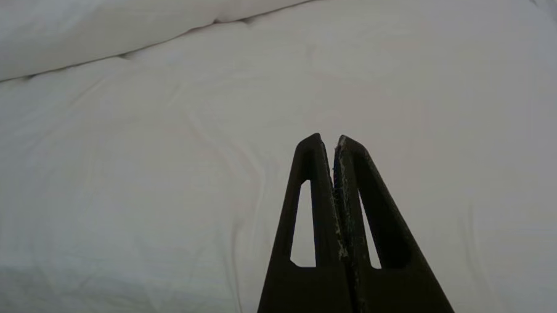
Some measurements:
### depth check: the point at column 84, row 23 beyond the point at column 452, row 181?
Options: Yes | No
Yes

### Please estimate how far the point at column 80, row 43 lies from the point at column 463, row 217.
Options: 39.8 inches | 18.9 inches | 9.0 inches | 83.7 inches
18.9 inches

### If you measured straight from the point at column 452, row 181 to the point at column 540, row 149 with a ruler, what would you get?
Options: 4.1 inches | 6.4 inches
4.1 inches

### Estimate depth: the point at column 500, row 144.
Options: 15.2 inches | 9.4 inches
15.2 inches

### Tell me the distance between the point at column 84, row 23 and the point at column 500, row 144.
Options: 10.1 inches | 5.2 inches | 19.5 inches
19.5 inches

